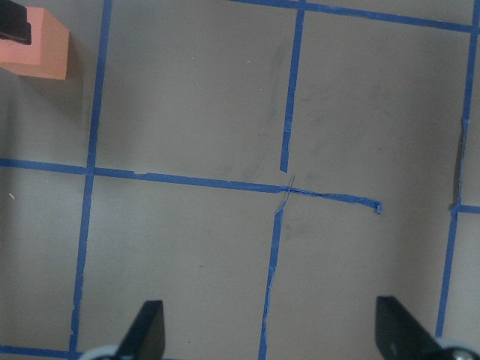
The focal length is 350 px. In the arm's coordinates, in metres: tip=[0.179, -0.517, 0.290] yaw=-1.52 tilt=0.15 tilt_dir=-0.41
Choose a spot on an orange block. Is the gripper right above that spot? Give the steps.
Orange block: at (42, 59)
Spot straight below the gripper: (238, 233)
Error right in the picture ≈ -0.212 m
Error up in the picture ≈ 0.204 m
Picture right, in the arm's axes = (cos(yaw), sin(yaw)) = (cos(-1.52), sin(-1.52)) = (0.051, -0.999)
Picture up, in the arm's axes = (-sin(yaw), cos(yaw)) = (0.999, 0.051)
Move = error right × picture right + error up × picture up = -0.212 × (0.051, -0.999) + 0.204 × (0.999, 0.051) = (0.193, 0.222) m
New position = tip + move = (0.179, -0.517) + (0.193, 0.222) = (0.372, -0.295) m
Distance to move = √(0.193² + 0.222²) = 0.294 m
Lined up (within 0.02 m)? 0.294 ≥ 0.02, so no
